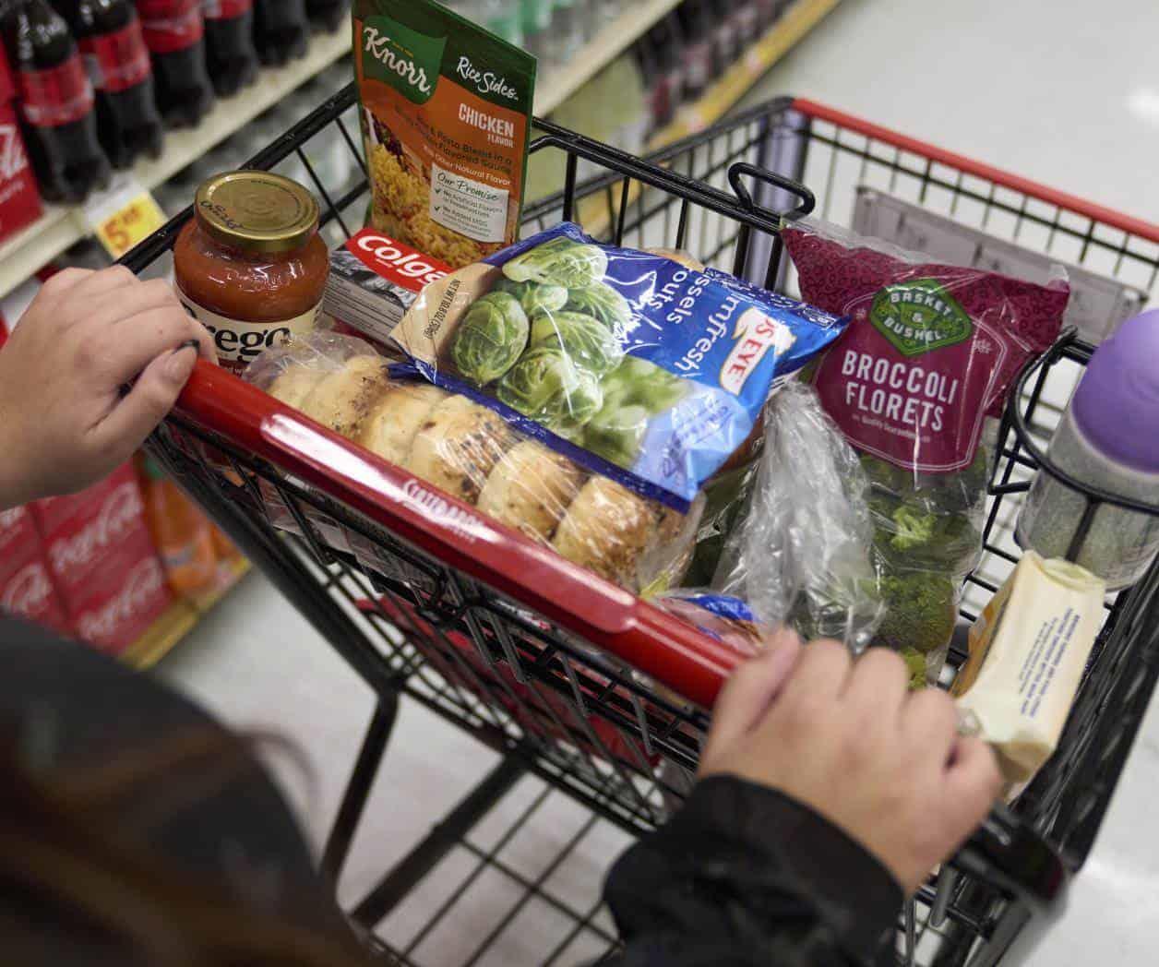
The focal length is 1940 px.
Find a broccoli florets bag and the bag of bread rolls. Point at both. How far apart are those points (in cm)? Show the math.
Broccoli florets bag: at (922, 407), depth ≈ 116.3 cm
Bag of bread rolls: at (469, 468), depth ≈ 109.5 cm
Offset across the image ≈ 27.0 cm
Depth offset = 116.3 − 109.5 = 6.8 cm
Total distance = √(offset across the image² + depth offset²) = √(27.0² + 6.8²) = 27.8 cm
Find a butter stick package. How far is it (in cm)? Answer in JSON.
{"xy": [1029, 660], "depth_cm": 103.5}
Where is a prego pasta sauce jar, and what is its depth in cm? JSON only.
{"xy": [252, 263], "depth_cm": 114.6}
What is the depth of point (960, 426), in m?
1.154
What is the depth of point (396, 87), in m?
1.184
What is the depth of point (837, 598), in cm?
111.6
